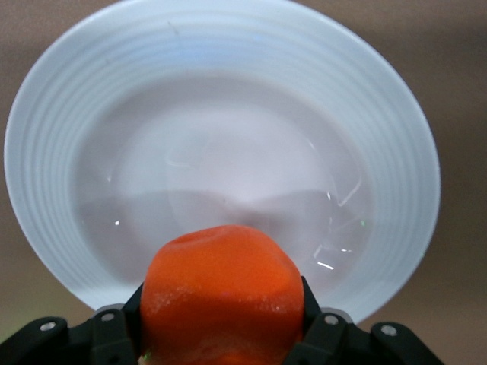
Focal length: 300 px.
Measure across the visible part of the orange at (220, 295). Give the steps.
Actual size ~ 6.7 cm
Opposite edges: (141, 295), (303, 295)
Size in the image = 303 - 141 = 162 px
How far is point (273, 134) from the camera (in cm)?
14.7
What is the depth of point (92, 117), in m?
0.137
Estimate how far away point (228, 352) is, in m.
0.112
